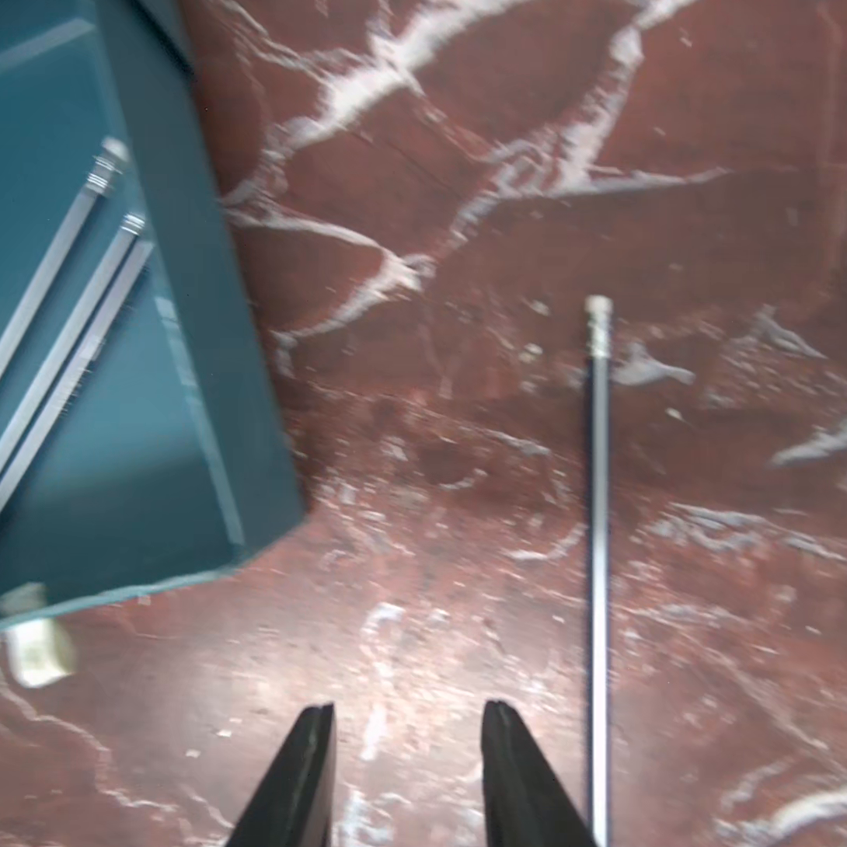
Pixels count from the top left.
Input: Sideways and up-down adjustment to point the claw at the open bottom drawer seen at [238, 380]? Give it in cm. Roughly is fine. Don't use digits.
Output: Left five centimetres; up three centimetres.
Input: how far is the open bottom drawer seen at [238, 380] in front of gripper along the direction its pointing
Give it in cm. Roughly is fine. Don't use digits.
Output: Nine centimetres.
